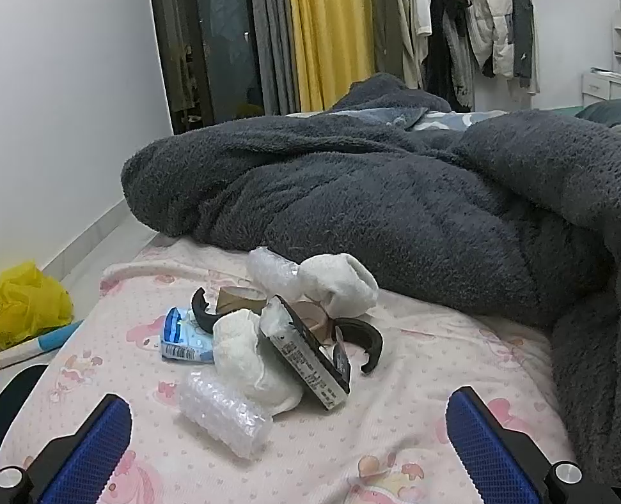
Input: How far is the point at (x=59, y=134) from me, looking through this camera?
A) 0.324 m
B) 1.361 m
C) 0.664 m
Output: B
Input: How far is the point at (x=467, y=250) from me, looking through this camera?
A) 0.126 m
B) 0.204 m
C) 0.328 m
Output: C
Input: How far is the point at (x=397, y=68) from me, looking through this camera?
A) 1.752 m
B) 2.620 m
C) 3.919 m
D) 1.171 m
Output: A
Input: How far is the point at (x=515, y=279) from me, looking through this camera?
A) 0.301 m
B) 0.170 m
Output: A
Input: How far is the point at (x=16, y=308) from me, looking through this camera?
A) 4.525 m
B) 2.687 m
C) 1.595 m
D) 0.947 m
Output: D
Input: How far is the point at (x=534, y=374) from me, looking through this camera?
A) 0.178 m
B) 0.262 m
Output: B
